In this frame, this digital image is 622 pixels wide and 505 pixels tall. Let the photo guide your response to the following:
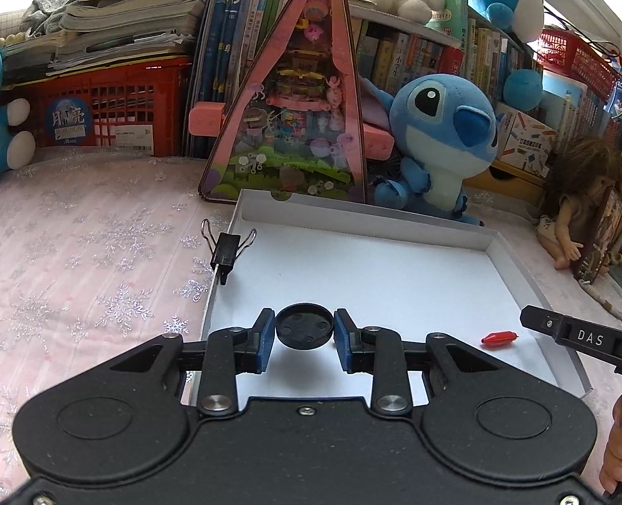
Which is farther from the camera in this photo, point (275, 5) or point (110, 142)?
point (110, 142)

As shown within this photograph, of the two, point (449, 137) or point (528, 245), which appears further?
point (528, 245)

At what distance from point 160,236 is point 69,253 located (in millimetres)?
88

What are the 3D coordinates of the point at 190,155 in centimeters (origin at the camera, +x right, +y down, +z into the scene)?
(-16.1, -12.9, 36.3)

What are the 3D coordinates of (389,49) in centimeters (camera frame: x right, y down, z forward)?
(11.2, -28.6, 34.1)

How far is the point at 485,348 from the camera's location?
211 millimetres

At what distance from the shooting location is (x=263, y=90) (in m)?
0.25

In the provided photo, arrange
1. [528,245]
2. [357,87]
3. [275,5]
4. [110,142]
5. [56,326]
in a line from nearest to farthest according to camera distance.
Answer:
[56,326] < [357,87] < [275,5] < [110,142] < [528,245]

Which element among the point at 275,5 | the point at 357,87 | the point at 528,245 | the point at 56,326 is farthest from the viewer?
the point at 528,245

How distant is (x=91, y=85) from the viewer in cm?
26.8

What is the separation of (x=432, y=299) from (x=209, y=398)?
0.23 m

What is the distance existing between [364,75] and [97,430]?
17.91 inches

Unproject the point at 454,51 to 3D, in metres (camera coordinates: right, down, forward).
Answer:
(0.202, -0.278, 0.311)

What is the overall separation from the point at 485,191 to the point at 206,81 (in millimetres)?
446

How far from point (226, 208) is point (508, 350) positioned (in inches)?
11.97

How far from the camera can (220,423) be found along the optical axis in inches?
2.12

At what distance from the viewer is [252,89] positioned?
9.42 inches

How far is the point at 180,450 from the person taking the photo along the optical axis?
0.04 m

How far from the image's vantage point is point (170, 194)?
11.41 inches

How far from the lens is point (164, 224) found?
25.2cm

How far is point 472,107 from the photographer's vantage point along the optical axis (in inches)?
10.01

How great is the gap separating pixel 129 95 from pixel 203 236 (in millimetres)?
233
